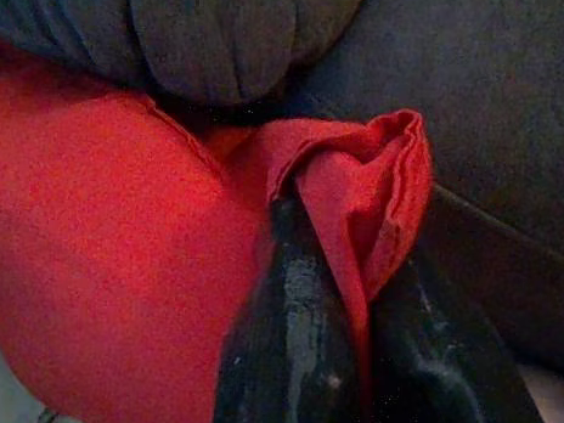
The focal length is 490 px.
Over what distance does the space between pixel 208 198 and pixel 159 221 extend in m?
0.015

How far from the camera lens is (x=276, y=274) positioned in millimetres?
65

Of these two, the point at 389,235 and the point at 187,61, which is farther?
the point at 187,61

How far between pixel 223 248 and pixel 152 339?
0.088 feet

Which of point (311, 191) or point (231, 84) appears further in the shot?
point (231, 84)

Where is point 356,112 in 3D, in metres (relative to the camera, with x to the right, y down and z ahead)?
(0.030, -0.039, 0.194)

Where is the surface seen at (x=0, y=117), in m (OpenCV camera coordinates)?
(-0.112, -0.037, 0.193)

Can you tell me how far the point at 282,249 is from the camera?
69 millimetres

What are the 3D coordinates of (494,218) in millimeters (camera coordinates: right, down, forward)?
(76, 2, 175)

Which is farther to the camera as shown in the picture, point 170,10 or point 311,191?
point 170,10

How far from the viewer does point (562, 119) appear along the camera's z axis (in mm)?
155

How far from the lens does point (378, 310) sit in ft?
0.212

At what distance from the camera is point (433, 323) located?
60 millimetres

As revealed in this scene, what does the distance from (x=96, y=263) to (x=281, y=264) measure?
0.084 meters

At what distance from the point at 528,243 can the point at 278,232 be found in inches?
5.32

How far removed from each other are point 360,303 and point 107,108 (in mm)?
146

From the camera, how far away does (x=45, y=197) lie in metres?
0.157

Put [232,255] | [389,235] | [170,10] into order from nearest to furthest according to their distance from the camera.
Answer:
[389,235] → [232,255] → [170,10]

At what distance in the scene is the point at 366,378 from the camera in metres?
0.064

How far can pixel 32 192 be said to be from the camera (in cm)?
16.1

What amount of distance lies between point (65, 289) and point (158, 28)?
3.38 inches

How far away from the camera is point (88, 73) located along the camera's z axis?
19.4cm

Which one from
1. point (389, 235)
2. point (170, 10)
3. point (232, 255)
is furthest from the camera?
point (170, 10)
